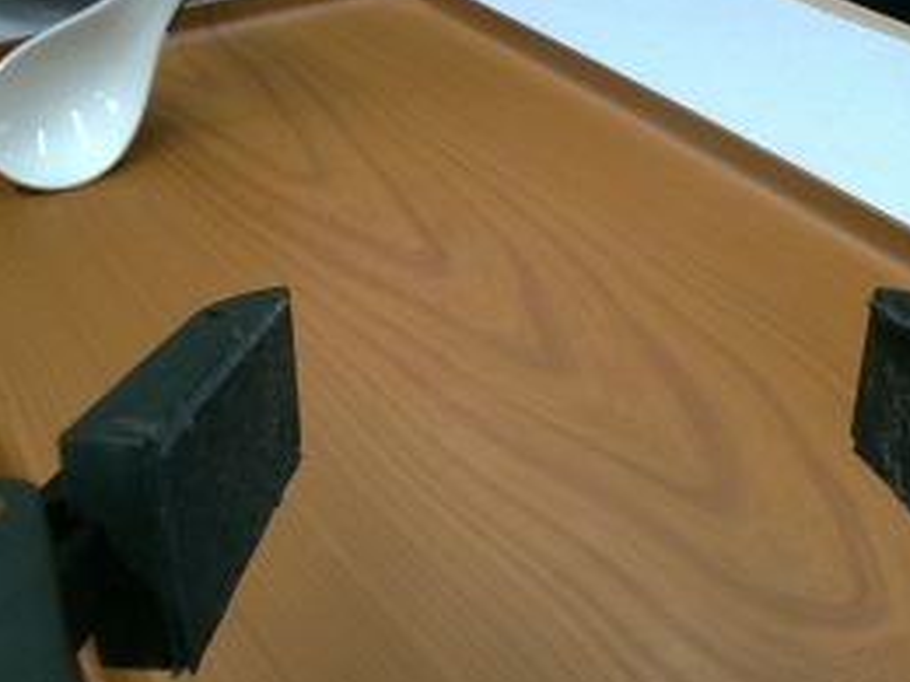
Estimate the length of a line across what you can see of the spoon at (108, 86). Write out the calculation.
True span ~ 4.3 cm
Endpoints: (63, 23), (139, 128)
Span in pixels = sqrt((139 - 63)**2 + (128 - 23)**2) = 130 px
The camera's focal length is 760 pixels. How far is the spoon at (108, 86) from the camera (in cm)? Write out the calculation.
Distance from the camera = focal length * true span / span in pixels = 760 * 4.3 / 130 = 25.1 cm
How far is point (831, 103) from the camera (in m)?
0.358
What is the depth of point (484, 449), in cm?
18.6
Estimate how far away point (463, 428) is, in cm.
19.0
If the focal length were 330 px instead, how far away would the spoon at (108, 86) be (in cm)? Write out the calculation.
Distance from the camera = focal length * true span / span in pixels = 330 * 4.3 / 130 = 10.9 cm
